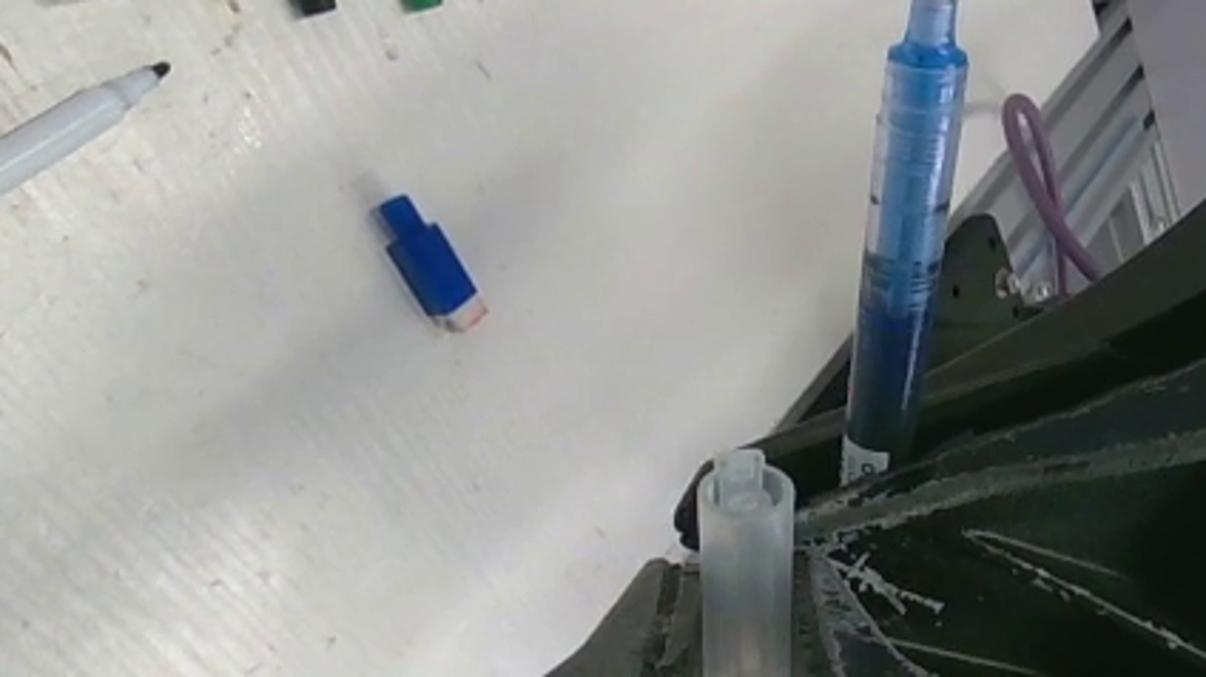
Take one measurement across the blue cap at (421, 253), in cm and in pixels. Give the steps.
Physical size: about 3.9 cm
Endpoints: (390, 202), (466, 326)
Size in the image = sqrt((466 - 390)^2 + (326 - 202)^2) = 145 px
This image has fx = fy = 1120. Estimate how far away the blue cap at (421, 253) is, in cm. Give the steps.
Depth = focal length * physical size / size in the image = 1120 * 3.9 / 145 = 30.1 cm
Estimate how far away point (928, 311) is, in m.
0.142
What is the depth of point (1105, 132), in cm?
62.8
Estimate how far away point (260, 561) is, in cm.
28.8
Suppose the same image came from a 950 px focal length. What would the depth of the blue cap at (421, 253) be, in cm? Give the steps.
Depth = focal length * physical size / size in the image = 950 * 3.9 / 145 = 25.6 cm
